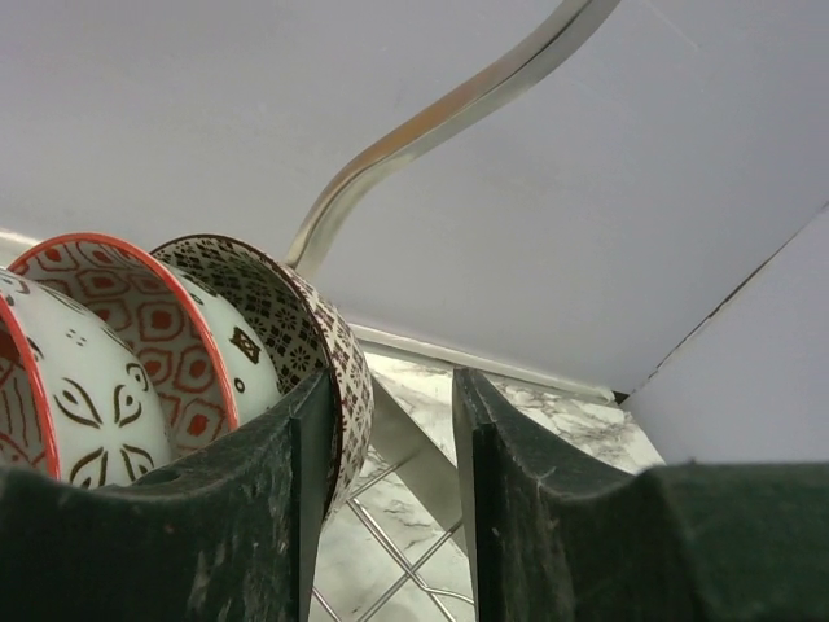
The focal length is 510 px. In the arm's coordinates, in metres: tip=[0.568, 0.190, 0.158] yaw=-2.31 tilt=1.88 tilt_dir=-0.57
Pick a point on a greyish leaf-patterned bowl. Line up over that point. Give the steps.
Greyish leaf-patterned bowl: at (306, 337)
Where the gripper would land: (372, 408)
Offset right in the picture ≈ -0.028 m
Offset up in the picture ≈ 0.004 m
Picture right, in the arm's axes = (cos(yaw), sin(yaw)) = (cos(-2.31), sin(-2.31)) = (-0.674, -0.739)
Picture up, in the arm's axes = (-sin(yaw), cos(yaw)) = (0.739, -0.674)
Move = offset right × picture right + offset up × picture up = -0.028 × (-0.674, -0.739) + 0.004 × (0.739, -0.674) = (0.022, 0.018) m
Target = tip + move = (0.568, 0.190) + (0.022, 0.018) = (0.590, 0.208) m
Length of the move = √(0.022² + 0.018²) = 0.028 m
Lined up before the move (within 0.02 m)? 0.028 ≥ 0.02, so no
